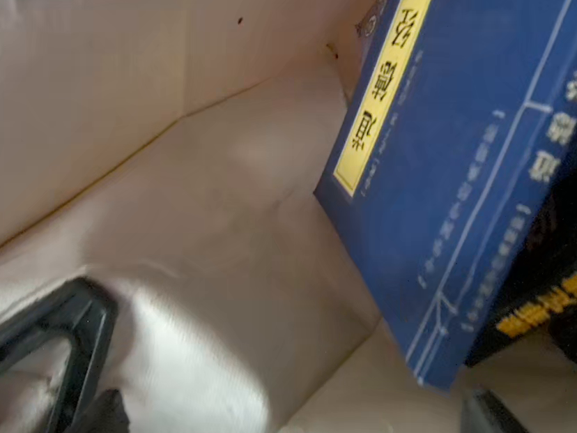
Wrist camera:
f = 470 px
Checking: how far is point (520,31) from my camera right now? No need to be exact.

12 centimeters

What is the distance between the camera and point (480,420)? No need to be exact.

9 centimeters

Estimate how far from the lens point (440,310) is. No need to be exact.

13 centimeters

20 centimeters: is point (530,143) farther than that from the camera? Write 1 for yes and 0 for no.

0

